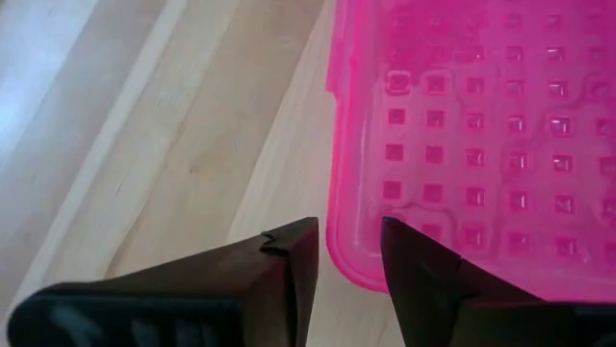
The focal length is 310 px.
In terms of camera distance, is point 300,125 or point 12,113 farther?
point 12,113

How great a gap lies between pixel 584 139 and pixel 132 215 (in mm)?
208

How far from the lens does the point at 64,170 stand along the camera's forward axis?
6.50 inches

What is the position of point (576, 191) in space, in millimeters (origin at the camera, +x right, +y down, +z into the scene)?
(108, 6, 125)

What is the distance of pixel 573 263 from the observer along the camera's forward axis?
0.119 m

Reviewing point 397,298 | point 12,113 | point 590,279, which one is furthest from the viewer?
point 12,113

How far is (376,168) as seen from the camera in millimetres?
138

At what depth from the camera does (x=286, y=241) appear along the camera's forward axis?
7.9 centimetres

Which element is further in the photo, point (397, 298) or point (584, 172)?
point (584, 172)

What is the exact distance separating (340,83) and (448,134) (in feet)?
0.183

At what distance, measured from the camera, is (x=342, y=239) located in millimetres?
133

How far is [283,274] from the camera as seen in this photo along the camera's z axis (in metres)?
0.063

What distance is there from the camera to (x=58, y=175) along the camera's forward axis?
16.5cm

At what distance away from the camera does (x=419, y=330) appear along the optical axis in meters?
0.077

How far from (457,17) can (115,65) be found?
0.610ft

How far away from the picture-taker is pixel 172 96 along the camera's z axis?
0.546 feet

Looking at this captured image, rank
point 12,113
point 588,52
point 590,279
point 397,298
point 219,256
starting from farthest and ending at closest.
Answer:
1. point 12,113
2. point 588,52
3. point 590,279
4. point 397,298
5. point 219,256

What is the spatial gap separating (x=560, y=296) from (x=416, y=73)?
0.109 meters

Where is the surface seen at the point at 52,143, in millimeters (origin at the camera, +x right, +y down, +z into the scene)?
(-143, -19, 170)

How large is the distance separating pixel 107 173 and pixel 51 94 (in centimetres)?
6.6

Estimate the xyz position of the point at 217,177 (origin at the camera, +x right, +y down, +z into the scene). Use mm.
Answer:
(-46, 0, 152)

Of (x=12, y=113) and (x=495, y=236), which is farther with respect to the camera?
(x=12, y=113)

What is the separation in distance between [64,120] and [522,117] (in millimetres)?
233
